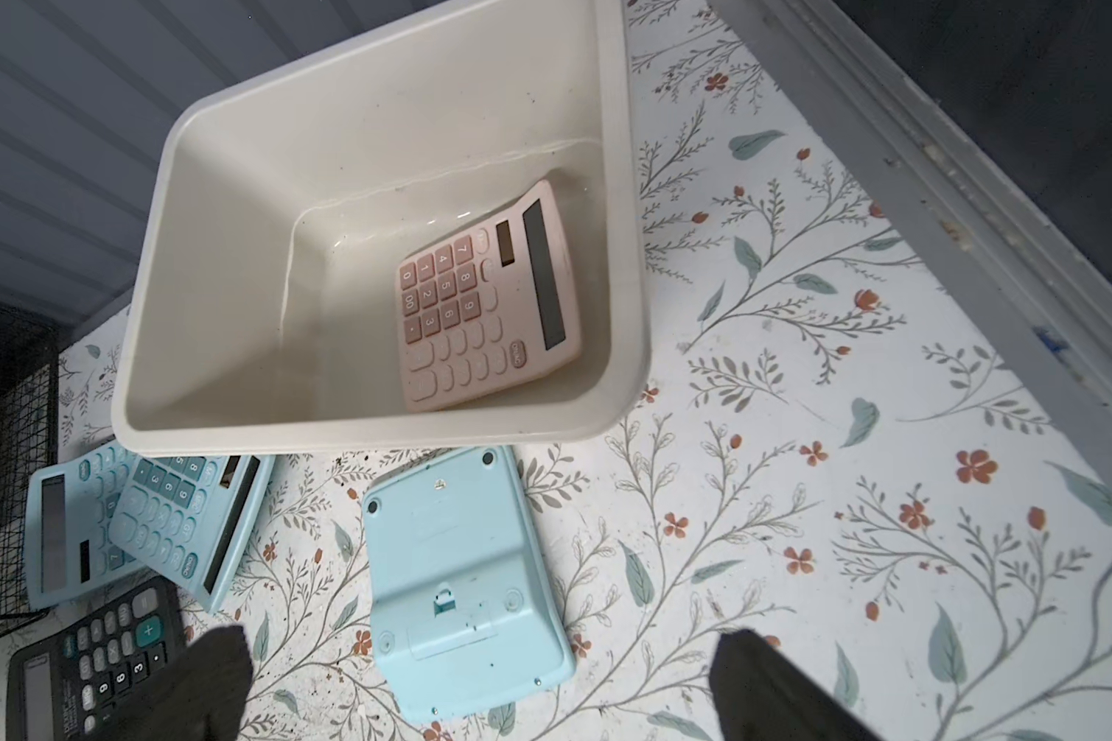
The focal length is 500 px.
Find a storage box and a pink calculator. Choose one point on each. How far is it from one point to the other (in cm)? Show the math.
Storage box: pixel (331, 164), depth ≈ 36.0 cm
Pink calculator: pixel (488, 308), depth ≈ 34.5 cm
Difference in the image plane ≈ 15.1 cm
Depth difference = 36.0 − 34.5 = 1.5 cm
Distance = √(difference in the image plane² + depth difference²) = √(15.1² + 1.5²) = 15.2 cm
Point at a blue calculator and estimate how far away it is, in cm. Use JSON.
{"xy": [71, 557], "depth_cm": 44.0}
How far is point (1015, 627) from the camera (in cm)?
23.3
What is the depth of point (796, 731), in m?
0.077
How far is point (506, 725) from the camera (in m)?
0.306
